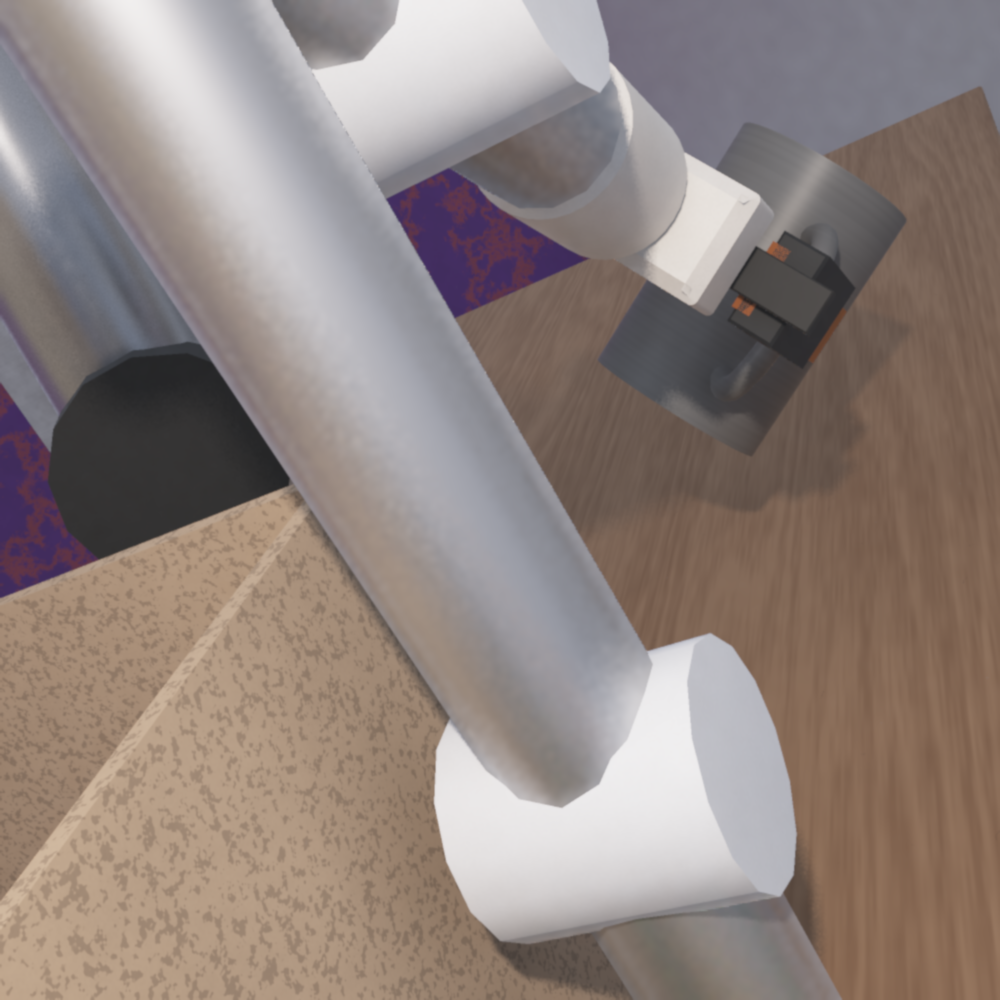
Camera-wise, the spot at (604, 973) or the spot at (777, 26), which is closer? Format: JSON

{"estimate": "spot at (604, 973)"}

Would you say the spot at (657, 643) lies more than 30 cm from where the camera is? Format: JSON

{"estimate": true}

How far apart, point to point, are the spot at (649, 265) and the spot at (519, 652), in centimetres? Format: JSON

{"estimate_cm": 17.3}

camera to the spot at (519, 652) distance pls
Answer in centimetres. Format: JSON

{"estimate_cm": 24.9}

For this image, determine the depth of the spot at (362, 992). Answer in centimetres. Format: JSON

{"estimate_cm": 27.2}

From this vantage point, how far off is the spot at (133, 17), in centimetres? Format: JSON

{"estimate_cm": 20.1}

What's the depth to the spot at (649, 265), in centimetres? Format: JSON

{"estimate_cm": 38.7}

